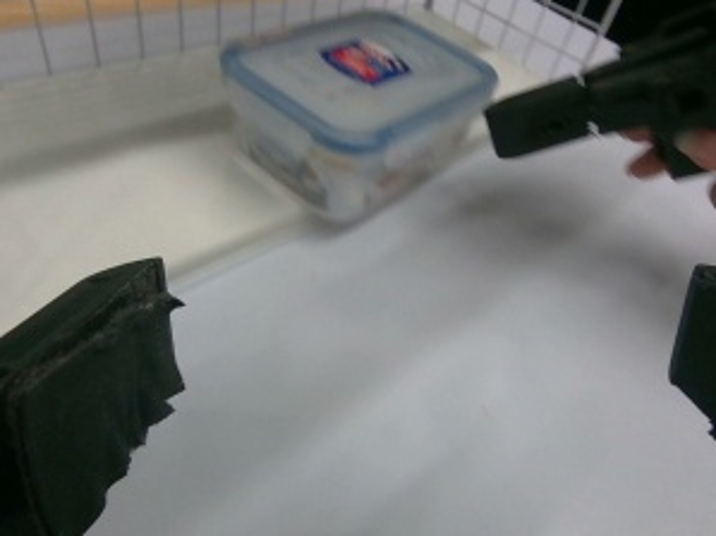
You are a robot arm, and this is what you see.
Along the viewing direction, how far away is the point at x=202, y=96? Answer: 29.6 centimetres
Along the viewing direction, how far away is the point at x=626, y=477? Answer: 19.7 centimetres
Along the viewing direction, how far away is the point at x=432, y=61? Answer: 26.2 centimetres
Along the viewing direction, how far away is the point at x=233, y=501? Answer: 16.9 centimetres
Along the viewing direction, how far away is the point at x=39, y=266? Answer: 20.0 centimetres
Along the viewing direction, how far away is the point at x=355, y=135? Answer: 20.9 centimetres
